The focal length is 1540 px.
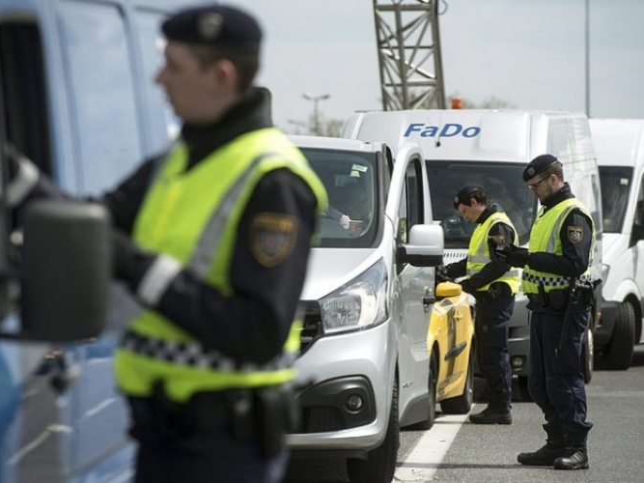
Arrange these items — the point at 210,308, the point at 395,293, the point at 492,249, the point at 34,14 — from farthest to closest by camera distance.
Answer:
the point at 492,249, the point at 395,293, the point at 34,14, the point at 210,308

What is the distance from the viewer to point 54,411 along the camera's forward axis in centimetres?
343

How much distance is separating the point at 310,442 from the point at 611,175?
9972mm

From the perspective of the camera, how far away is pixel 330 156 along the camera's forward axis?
962cm

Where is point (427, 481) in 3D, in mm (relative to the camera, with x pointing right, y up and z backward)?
(599, -1365, -8755)

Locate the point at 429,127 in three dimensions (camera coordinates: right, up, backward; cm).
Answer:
(100, 106, -1437)

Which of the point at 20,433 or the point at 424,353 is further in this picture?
the point at 424,353

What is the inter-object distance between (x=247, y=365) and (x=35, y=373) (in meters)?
0.53

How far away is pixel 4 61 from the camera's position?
11.0 ft

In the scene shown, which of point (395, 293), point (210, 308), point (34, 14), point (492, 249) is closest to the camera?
point (210, 308)

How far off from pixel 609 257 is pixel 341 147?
718cm

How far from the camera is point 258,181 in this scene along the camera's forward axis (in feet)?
9.94

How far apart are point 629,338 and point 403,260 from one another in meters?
7.88

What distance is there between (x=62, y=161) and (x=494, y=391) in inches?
331

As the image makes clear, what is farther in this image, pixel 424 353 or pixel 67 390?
pixel 424 353

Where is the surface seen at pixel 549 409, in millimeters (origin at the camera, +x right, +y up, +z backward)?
(1425, -1047, -9619)

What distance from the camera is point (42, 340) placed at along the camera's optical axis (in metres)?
2.29

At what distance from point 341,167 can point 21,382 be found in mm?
6378

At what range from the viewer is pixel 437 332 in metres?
10.6

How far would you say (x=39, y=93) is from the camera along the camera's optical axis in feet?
11.2

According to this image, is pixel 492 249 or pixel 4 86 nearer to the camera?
pixel 4 86

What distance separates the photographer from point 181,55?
2958mm

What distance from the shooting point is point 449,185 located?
14.0 m
